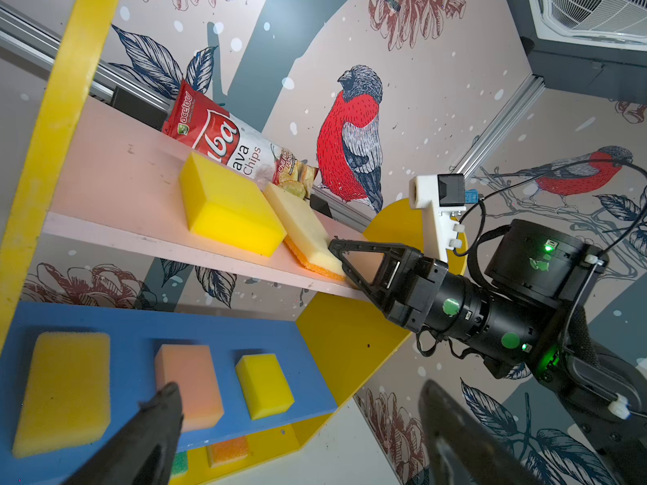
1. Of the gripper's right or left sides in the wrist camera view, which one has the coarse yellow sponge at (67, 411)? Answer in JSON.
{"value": "left"}
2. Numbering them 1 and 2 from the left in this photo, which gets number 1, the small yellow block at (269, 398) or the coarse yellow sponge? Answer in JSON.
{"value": "the coarse yellow sponge"}
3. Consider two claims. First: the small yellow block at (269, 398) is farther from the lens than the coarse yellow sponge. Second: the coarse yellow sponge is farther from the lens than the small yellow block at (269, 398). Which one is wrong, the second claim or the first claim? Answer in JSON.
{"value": "the second claim"}
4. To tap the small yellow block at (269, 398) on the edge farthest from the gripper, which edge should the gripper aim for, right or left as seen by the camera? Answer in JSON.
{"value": "left"}
